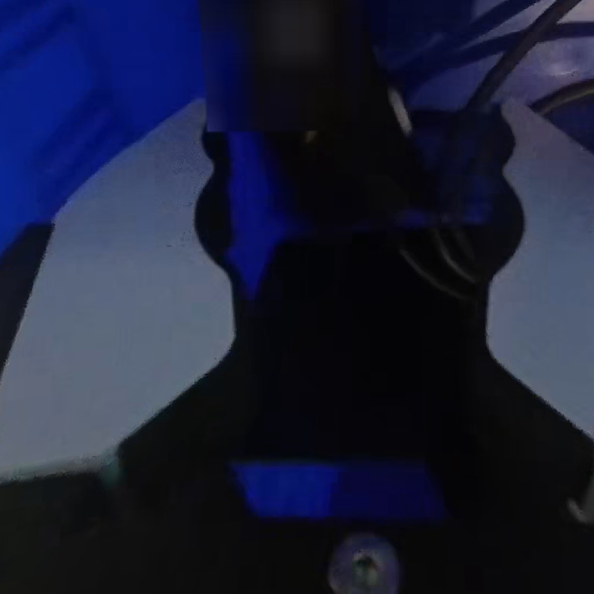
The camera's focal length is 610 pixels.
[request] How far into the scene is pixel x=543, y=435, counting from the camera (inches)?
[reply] 2.8 in
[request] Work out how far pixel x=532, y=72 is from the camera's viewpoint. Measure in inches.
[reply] 5.9 in
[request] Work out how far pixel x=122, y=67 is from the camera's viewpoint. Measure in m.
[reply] 0.125 m
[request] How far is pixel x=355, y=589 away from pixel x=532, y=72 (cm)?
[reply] 13.7 cm
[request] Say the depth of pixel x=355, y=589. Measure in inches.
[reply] 2.4 in
